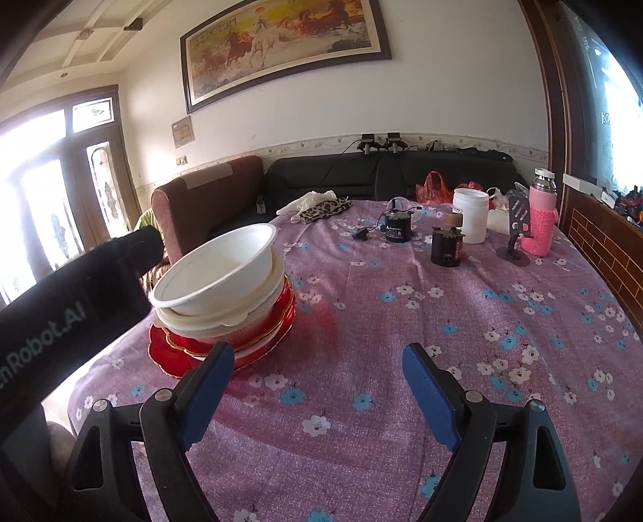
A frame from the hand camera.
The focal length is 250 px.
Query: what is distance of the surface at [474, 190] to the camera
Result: Looks like 0.456 m.
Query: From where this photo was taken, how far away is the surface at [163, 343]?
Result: About 0.269 m.
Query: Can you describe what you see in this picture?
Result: A gripper reaches over a table with a floral cloth, holding stacked white bowls on red dishes, a white jar, a pink bottle and other small items, with a dark sofa and a framed picture of horses behind it.
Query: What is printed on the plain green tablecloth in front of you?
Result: The tablecloth is actually purple, and it is printed with white and blue flowers.
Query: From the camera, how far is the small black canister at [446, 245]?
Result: Roughly 0.375 m.
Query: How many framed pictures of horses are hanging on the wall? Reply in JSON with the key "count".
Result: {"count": 1}
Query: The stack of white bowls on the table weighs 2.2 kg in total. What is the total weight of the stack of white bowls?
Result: The stack of white bowls weighs 2.2 kg in total.
